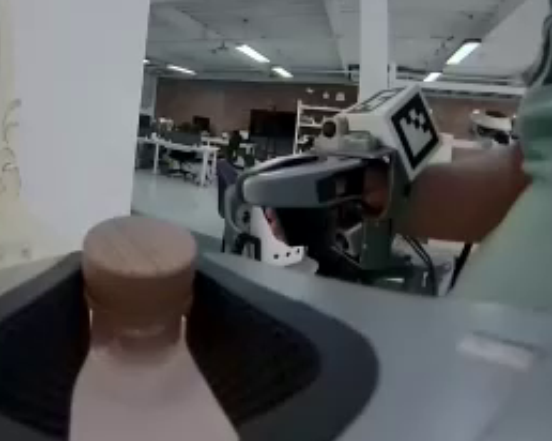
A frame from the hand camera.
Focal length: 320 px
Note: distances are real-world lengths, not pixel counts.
Can you measure point [157, 234] to point [163, 328]?
30 mm.
Which is farther out, point [223, 174] or point [163, 328]?
Point [223, 174].
Judging from the image, how far is point [58, 219] from point [159, 335]?
972 mm.
what is distance between point [223, 174] and point [422, 7]
2686 mm.
What's the depth of point [71, 88] in this frame?
754 mm.
Work out how far point [157, 234] is from the camera's viewpoint.
99 mm.
How much distance separates the camera from point [58, 219]?
864 mm.
I want to know how far point [422, 7] is from the camera.
3019 mm.
